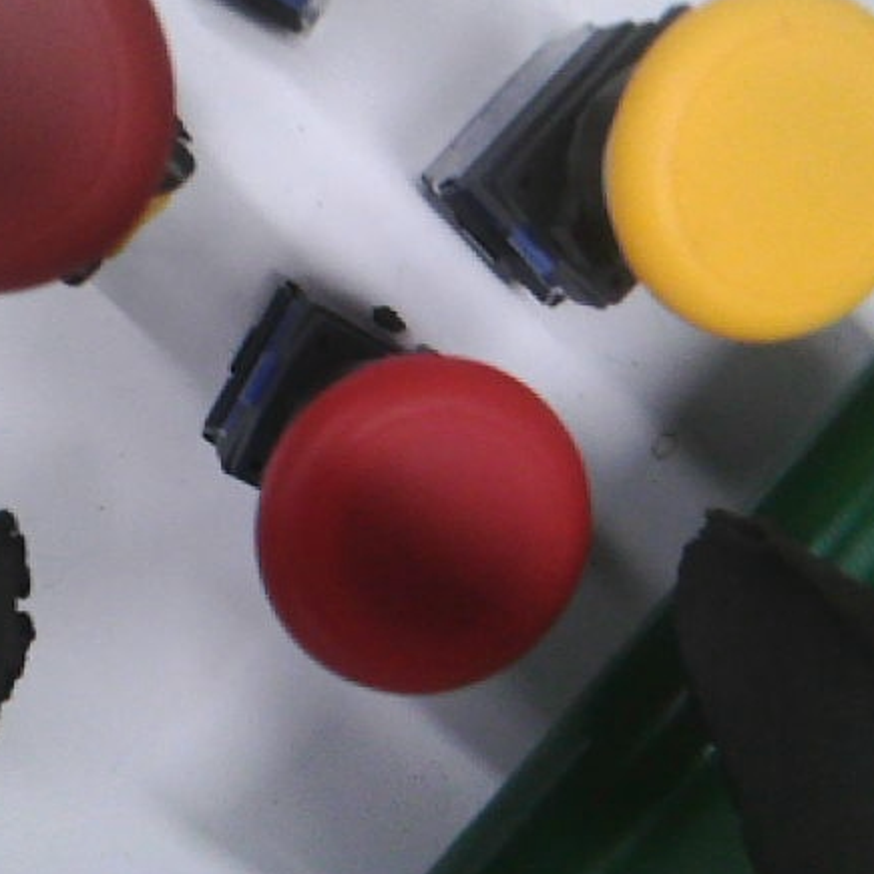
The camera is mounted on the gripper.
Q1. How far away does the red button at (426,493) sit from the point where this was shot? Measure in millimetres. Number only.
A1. 106

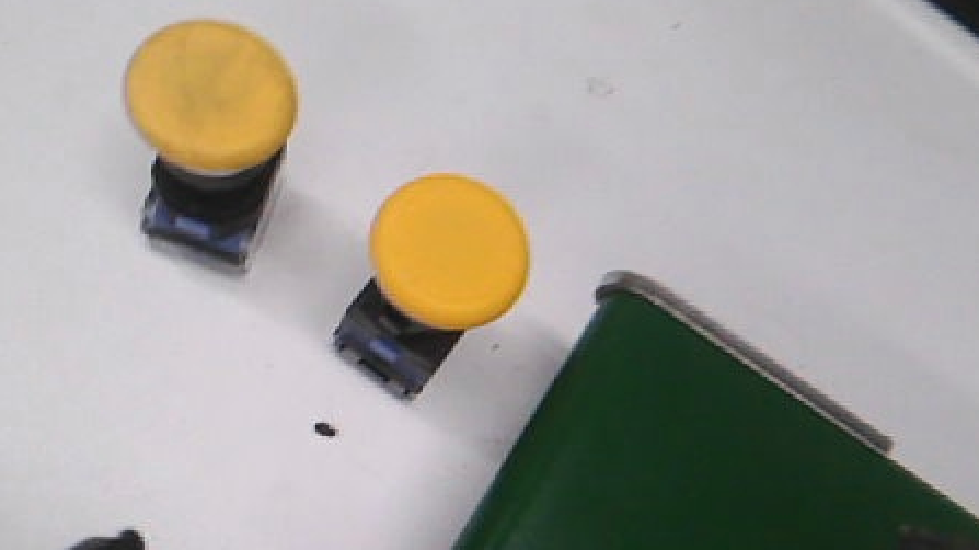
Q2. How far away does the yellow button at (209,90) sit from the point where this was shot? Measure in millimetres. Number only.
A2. 245

